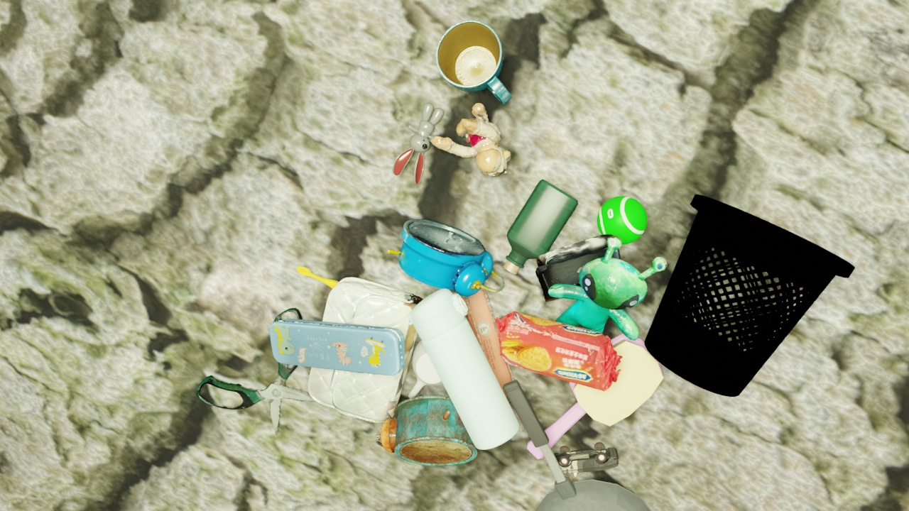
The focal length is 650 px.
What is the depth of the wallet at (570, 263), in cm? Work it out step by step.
Opposite edges: (535, 272), (607, 247)
Physical span parallel to the image plane ≈ 10.2 cm
Span in the image = √((607 − 535)² + (272 − 247)²) = 76 px
Distance = focal length × physical span ÷ span in the image = 650 × 10.2 ÷ 76 = 87.2 cm
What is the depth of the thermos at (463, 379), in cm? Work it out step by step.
Opposite edges: (429, 296), (505, 442)
Physical span parallel to the image plane ≈ 21.3 cm
Span in the image = √((505 − 429)² + (442 − 296)²) = 165 px
Distance = focal length × physical span ÷ span in the image = 650 × 21.3 ÷ 165 = 83.9 cm
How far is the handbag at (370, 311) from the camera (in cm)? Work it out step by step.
Opposite edges: (377, 283), (346, 415)
Physical span parallel to the image plane ≈ 19.4 cm
Span in the image = √((377 − 346)² + (415 − 283)²) = 136 px
Distance = focal length × physical span ÷ span in the image = 650 × 19.4 ÷ 136 = 92.7 cm
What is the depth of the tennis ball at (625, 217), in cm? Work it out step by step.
Opposite edges: (597, 219), (647, 219)
Physical span parallel to the image plane ≈ 6.8 cm
Span in the image = 647 − 597 = 50 px
Distance = focal length × physical span ÷ span in the image = 650 × 6.8 ÷ 50 = 88.4 cm
